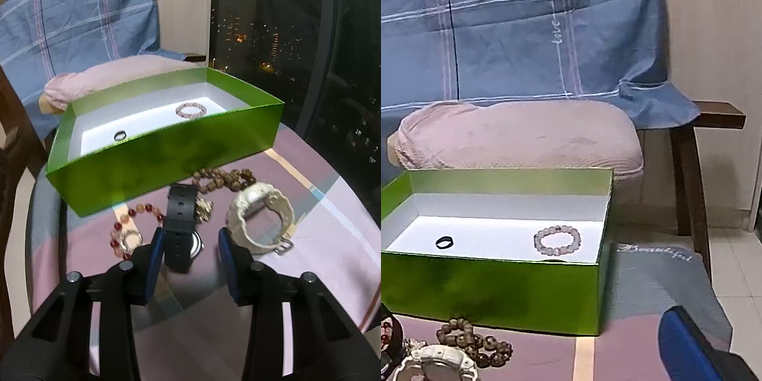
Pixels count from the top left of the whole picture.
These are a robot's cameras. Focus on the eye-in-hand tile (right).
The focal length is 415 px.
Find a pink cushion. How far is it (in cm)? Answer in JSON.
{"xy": [518, 142], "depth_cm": 58.3}
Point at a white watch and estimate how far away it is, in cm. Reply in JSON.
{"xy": [440, 377], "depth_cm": 28.7}
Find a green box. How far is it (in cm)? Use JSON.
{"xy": [463, 283], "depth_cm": 33.6}
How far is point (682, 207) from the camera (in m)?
1.18
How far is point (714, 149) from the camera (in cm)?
113.4
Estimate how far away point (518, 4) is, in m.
1.04
